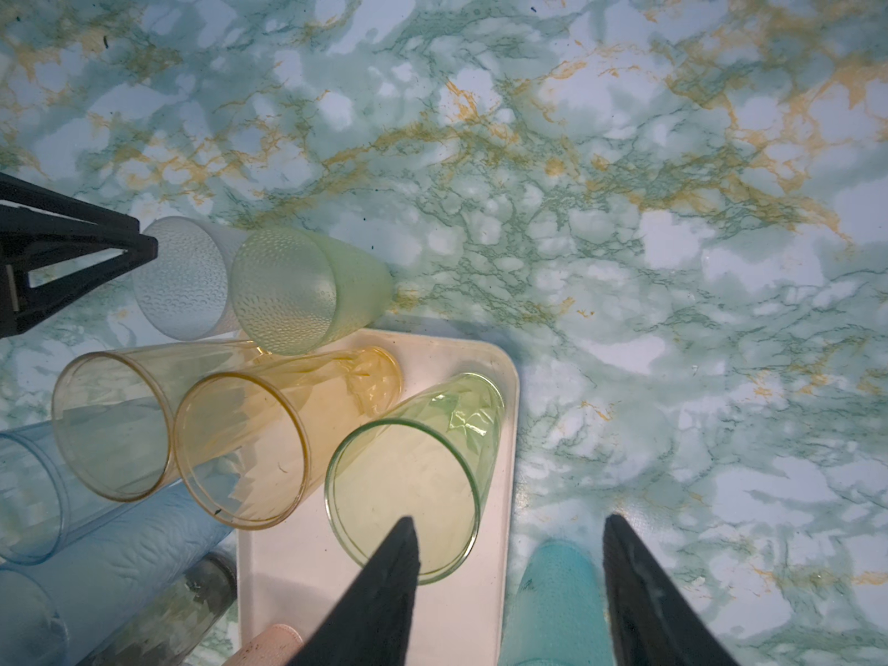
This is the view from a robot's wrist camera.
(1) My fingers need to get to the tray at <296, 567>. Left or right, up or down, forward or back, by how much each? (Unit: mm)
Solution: 205 mm to the left, 280 mm down and 168 mm forward.
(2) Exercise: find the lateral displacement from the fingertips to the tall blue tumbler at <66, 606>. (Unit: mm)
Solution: 290 mm to the left.
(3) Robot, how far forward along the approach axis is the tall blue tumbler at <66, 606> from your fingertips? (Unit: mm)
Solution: Roughly 80 mm.
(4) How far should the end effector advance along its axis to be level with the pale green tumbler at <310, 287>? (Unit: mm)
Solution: Roughly 154 mm.
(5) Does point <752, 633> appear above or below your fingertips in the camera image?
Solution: Below.
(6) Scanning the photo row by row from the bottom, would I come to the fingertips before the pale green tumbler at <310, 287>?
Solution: Yes.
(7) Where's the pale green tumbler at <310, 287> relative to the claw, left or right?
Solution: Left.
